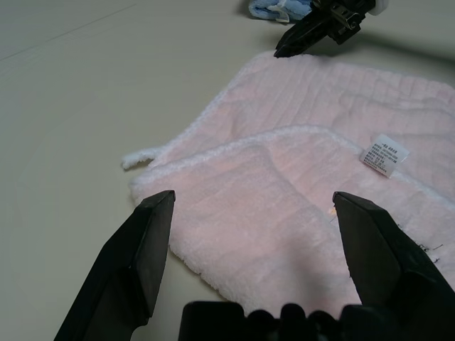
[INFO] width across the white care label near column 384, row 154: 26 mm
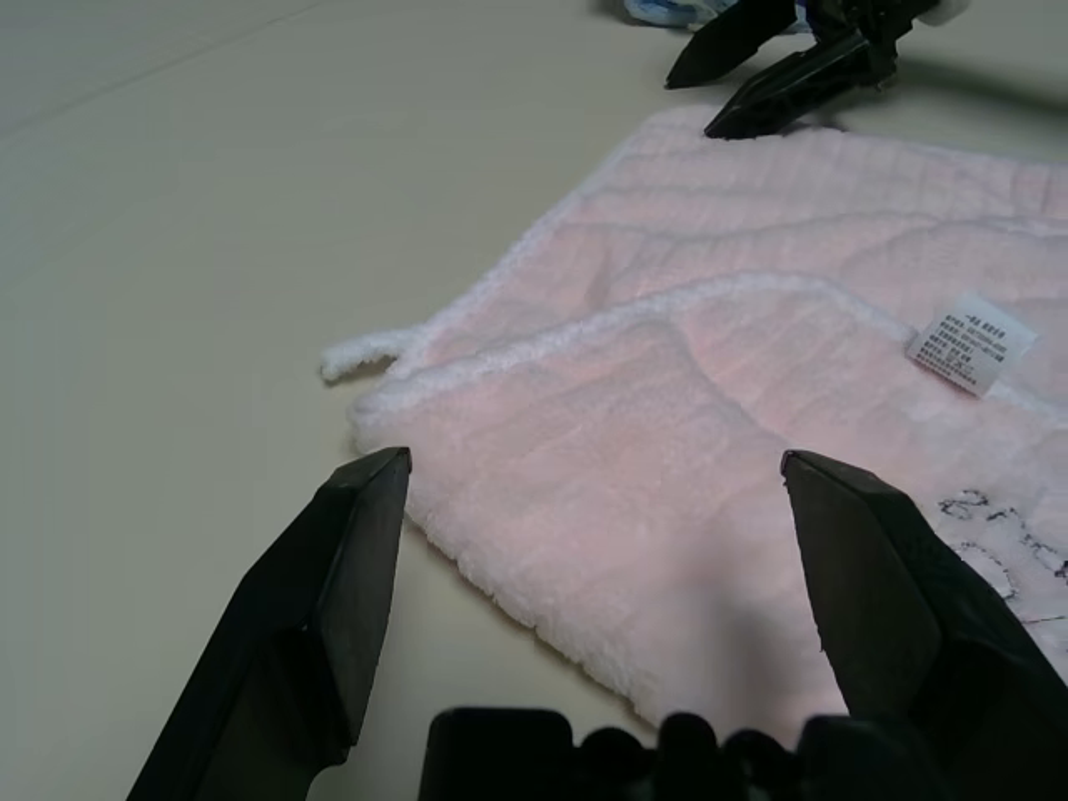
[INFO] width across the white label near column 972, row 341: 28 mm
